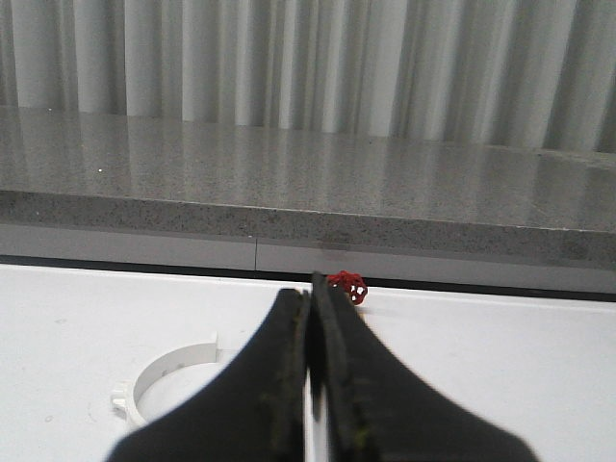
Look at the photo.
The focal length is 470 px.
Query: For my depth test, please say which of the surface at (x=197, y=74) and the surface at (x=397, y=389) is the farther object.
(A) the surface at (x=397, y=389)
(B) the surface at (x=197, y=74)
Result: B
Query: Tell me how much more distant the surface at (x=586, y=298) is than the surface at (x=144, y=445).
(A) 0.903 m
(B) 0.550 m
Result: B
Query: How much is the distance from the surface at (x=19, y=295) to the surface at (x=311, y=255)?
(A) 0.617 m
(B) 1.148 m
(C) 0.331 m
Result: C
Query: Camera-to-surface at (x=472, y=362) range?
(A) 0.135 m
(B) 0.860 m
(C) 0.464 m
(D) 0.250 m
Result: C
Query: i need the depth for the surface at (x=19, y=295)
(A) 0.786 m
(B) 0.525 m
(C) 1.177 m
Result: B
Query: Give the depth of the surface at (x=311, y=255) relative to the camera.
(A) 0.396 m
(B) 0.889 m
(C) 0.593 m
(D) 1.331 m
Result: C
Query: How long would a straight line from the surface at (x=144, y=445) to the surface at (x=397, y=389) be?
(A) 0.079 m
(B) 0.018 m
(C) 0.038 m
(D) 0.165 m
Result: C
